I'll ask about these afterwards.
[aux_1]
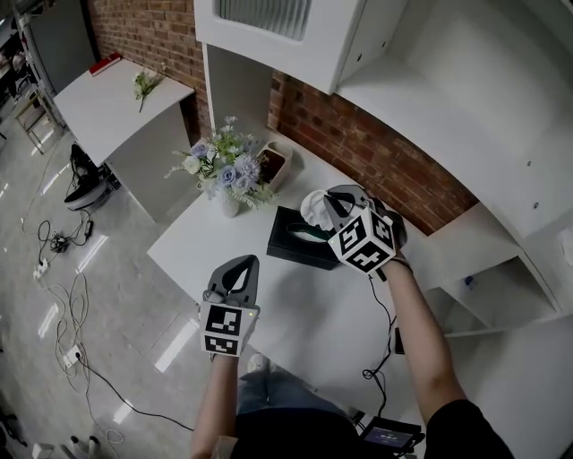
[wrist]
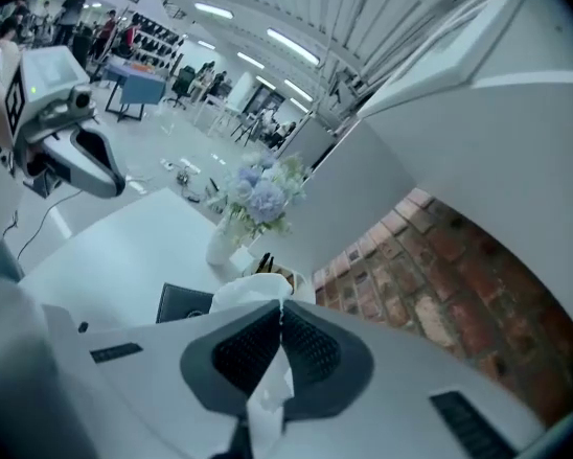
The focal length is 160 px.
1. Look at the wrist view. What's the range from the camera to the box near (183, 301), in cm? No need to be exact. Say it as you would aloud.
twenty-one centimetres
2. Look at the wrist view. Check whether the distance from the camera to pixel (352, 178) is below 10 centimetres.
nope
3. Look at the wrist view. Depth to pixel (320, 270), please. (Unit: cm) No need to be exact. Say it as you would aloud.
sixty-three centimetres
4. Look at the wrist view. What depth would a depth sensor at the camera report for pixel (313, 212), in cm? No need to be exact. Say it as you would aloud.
forty-three centimetres
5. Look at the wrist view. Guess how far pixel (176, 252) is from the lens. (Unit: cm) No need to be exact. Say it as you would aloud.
thirty-four centimetres
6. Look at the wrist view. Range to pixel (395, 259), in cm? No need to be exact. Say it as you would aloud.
thirty-seven centimetres
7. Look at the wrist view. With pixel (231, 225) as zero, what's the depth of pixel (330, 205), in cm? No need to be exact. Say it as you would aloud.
eight centimetres
